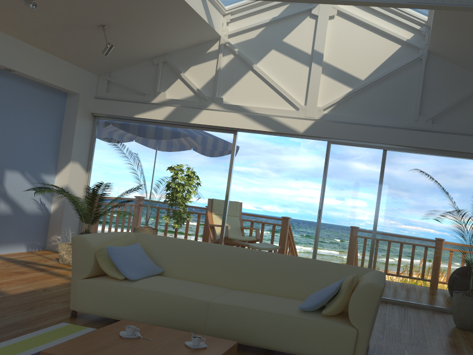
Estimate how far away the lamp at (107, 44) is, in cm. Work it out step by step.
Opposite edges: (105, 25), (107, 56)
Real span ≈ 37.1 cm
Span in the image = sqrt((107 - 105)^2 + (56 - 25)^2) = 31 px
Focal length ≈ 510 px
Distance = focal length * real span / span in the image = 510 * 37.1 / 31 = 610.4 cm
